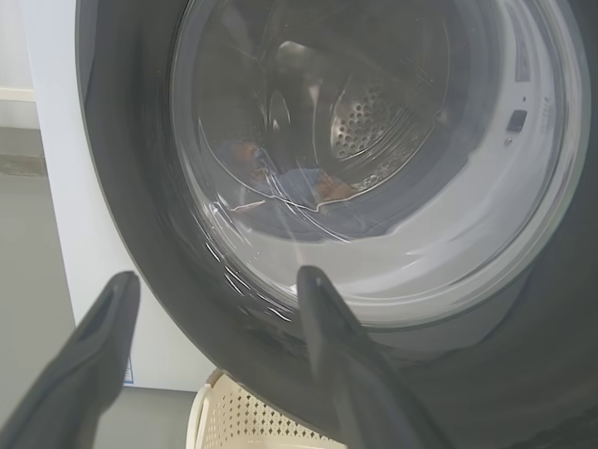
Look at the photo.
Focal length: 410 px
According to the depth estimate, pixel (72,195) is forty-six centimetres from the camera.
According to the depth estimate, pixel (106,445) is forty-nine centimetres from the camera.
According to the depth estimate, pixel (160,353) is fifty-six centimetres from the camera.
